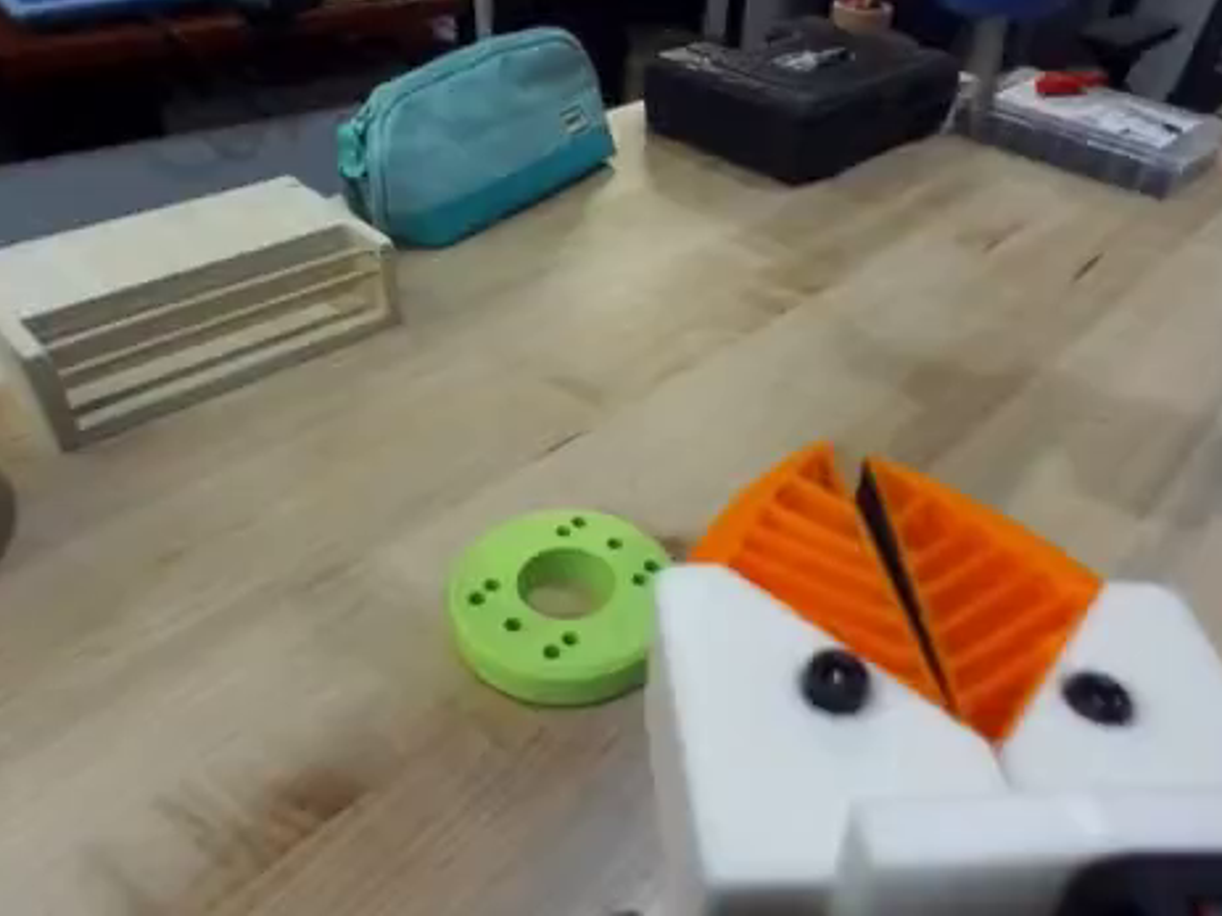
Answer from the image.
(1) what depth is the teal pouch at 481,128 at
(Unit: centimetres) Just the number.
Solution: 63.2
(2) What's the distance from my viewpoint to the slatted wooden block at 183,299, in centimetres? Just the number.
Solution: 48.0
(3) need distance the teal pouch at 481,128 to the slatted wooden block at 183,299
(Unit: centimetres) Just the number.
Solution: 23.9
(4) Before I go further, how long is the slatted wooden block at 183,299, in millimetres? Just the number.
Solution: 185
